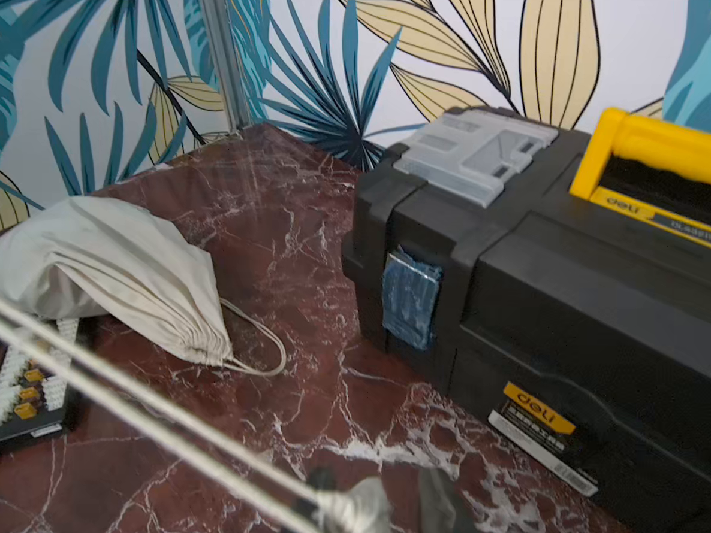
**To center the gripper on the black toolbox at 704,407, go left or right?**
right

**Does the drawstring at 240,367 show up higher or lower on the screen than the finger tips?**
Higher

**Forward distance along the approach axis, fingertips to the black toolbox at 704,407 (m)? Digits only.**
0.092

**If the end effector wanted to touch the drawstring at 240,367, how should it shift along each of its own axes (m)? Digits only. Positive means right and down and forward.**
-0.135, 0.176, 0.243

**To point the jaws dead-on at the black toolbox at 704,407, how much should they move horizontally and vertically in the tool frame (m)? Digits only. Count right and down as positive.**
0.167, 0.068

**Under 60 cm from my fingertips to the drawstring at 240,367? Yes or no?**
Yes

